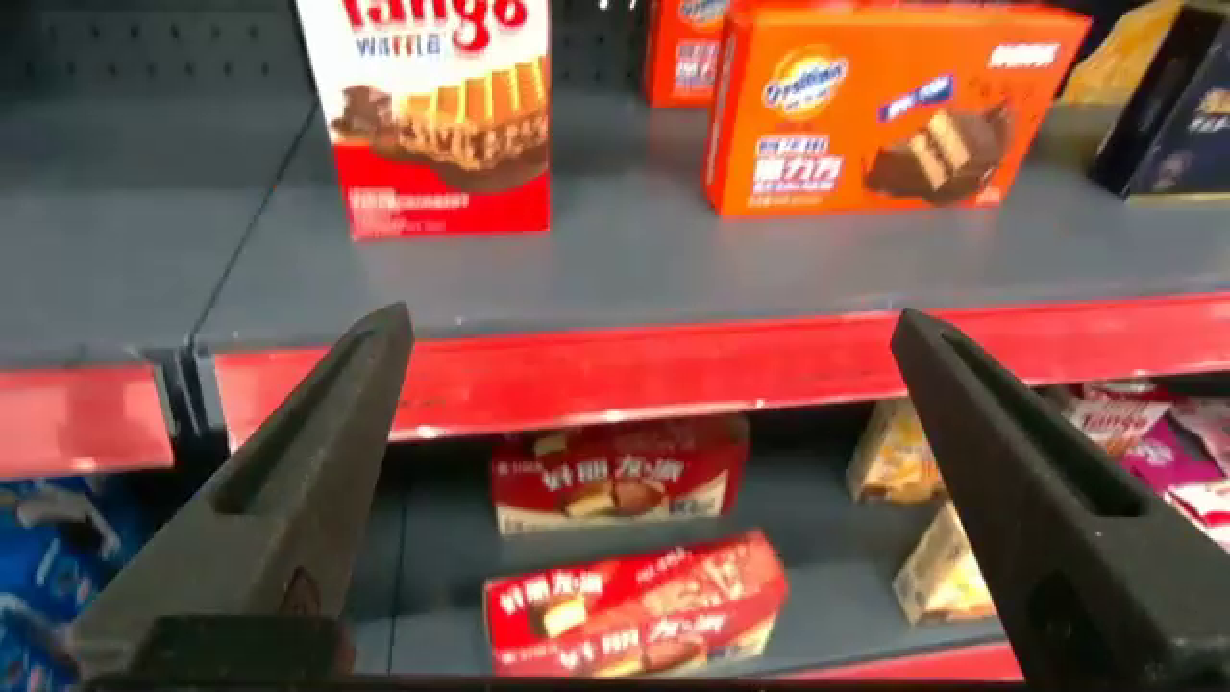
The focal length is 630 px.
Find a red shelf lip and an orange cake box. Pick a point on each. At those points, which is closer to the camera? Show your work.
Red shelf lip: at (83, 425), depth ≈ 24.0 cm
Orange cake box: at (881, 102), depth ≈ 30.8 cm
Comparison: 24.0 < 30.8
Closer to the camera: red shelf lip
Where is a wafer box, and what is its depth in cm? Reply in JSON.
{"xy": [429, 66], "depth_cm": 26.1}
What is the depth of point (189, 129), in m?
0.42
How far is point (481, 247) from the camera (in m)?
0.30
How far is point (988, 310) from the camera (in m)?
0.29
